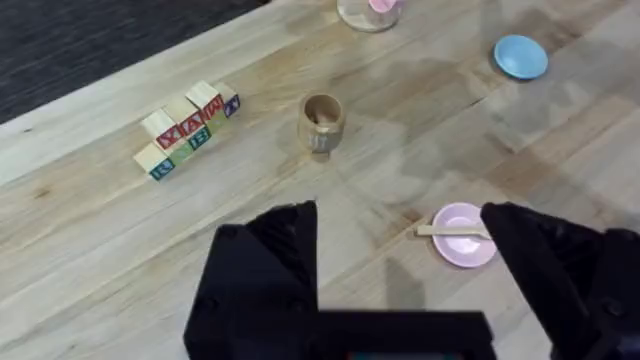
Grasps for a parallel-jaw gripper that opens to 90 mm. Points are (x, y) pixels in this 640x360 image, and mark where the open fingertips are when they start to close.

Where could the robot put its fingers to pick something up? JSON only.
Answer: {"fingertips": [[291, 121], [351, 127]]}

